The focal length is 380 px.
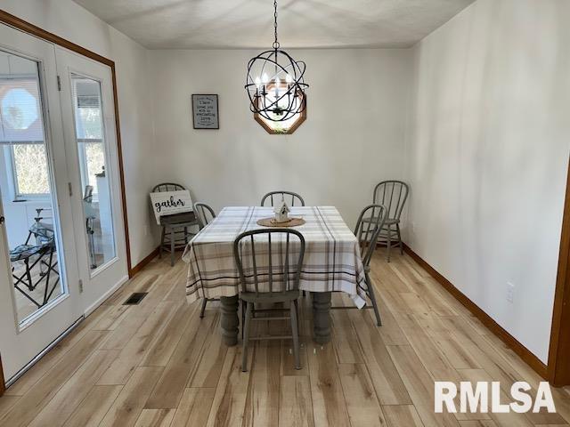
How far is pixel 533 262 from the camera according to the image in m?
2.31

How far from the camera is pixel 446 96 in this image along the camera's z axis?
11.7 feet

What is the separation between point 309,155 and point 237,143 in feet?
3.00

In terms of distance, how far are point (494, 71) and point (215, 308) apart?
9.24 feet

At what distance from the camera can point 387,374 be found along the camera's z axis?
2273 millimetres

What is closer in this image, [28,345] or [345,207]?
[28,345]

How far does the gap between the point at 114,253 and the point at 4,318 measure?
1486 millimetres

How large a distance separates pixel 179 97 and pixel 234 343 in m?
3.21

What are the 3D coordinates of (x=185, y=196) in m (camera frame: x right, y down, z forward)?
(-1.23, -0.21, 4.68)

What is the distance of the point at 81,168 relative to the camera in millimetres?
3043

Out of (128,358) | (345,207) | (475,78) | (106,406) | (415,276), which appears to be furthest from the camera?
(345,207)

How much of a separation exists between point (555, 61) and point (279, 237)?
1.87 meters

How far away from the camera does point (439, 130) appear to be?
3.73m

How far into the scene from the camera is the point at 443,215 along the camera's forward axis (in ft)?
11.9

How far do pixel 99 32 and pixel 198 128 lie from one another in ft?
5.13

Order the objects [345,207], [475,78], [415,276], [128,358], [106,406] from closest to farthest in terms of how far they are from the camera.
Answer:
[106,406] → [128,358] → [475,78] → [415,276] → [345,207]

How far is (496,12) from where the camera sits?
8.86 ft

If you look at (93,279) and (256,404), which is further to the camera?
(93,279)

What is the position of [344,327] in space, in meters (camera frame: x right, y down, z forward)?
(0.45, 0.86, 2.86)

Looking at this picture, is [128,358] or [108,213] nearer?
[128,358]

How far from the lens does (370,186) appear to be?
4875mm

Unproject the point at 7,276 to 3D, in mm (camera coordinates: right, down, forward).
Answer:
(-1591, 360, 2174)

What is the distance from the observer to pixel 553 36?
2129 millimetres
